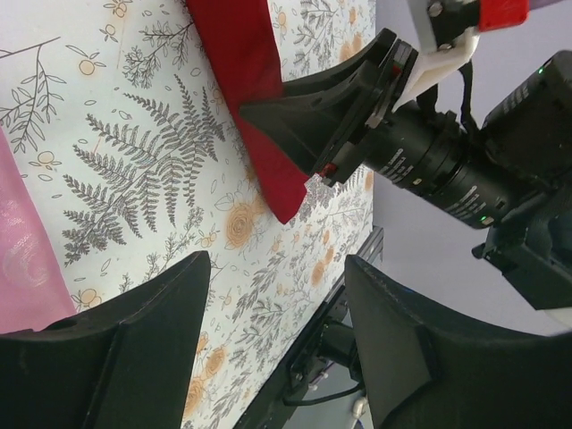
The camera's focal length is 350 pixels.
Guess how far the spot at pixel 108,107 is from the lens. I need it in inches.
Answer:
8.3
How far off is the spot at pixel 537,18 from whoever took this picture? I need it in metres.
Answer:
0.457
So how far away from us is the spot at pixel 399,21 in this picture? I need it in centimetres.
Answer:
54.1
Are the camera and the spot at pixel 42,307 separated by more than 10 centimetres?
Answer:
yes
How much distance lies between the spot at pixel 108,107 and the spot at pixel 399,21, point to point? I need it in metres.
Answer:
0.501
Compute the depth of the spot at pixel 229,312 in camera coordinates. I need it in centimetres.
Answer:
35.7
